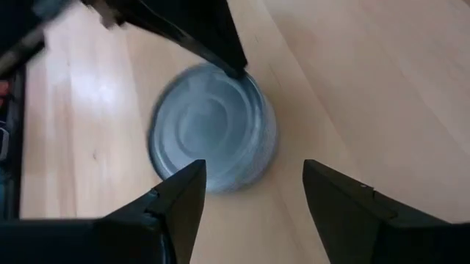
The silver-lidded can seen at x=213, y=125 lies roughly 2.1 in from the fingertips.
